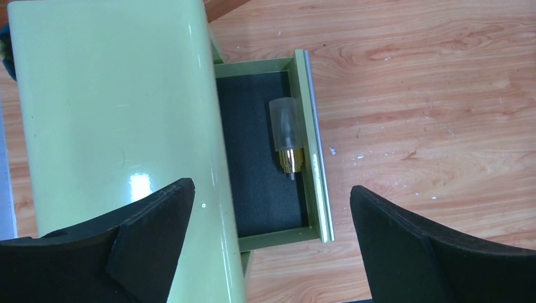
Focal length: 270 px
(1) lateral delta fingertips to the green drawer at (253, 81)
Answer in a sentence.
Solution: The arm's lateral step to align the jaws with the green drawer at (253, 81) is 3.1 centimetres left.
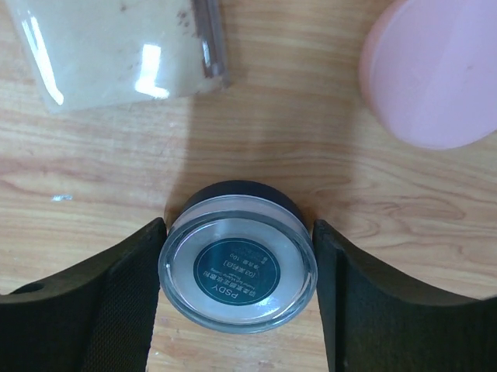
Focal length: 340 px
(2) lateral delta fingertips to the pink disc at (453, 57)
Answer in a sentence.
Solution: The arm's lateral step to align the jaws with the pink disc at (453, 57) is 6.9 centimetres right.
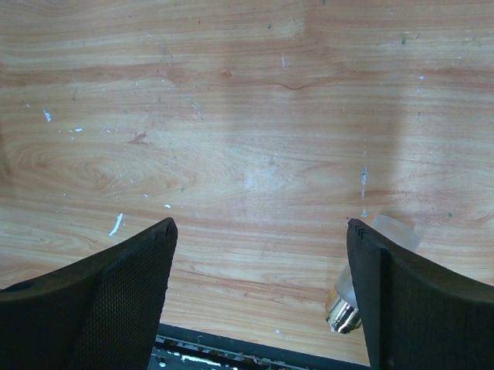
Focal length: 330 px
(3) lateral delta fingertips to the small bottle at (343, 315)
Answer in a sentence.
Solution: The arm's lateral step to align the jaws with the small bottle at (343, 315) is 6.0 centimetres right.
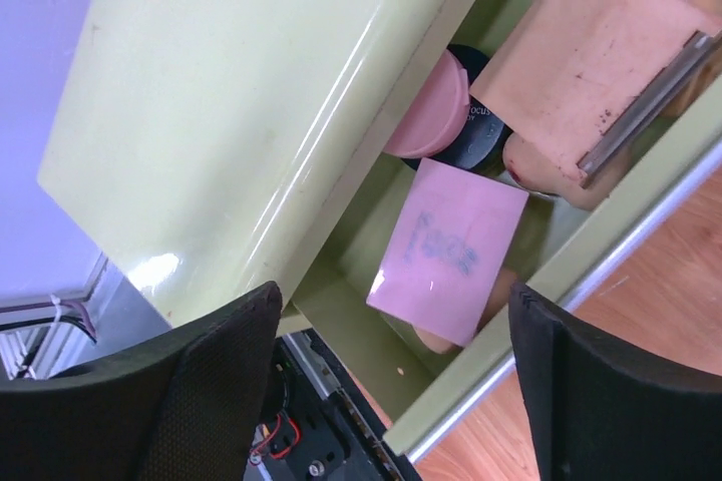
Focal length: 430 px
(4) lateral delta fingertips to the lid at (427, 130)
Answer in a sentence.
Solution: The arm's lateral step to align the jaws with the lid at (427, 130) is 1.2 centimetres right.
